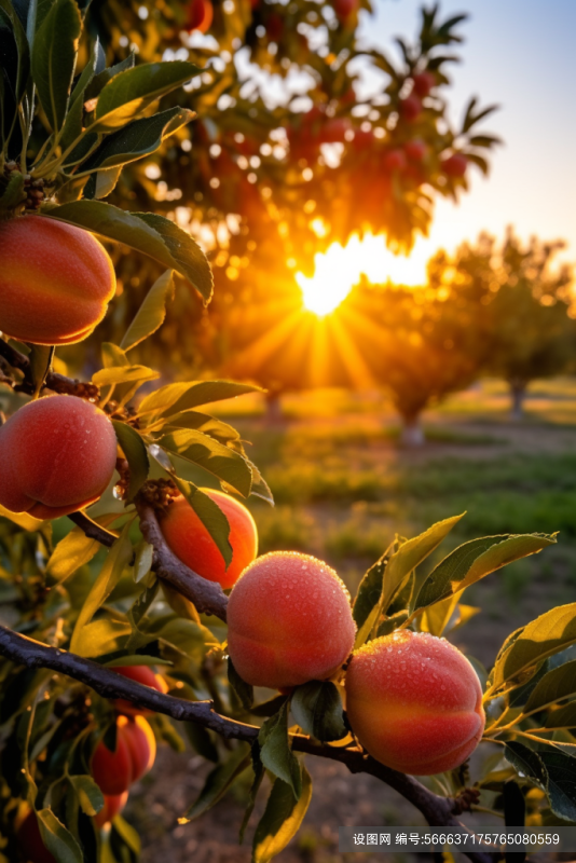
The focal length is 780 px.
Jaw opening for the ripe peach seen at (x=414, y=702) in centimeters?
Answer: 7.1 centimetres.
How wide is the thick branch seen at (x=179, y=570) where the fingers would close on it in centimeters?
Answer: 1.5 centimetres.
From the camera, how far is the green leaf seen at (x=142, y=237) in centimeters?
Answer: 37.9 centimetres.
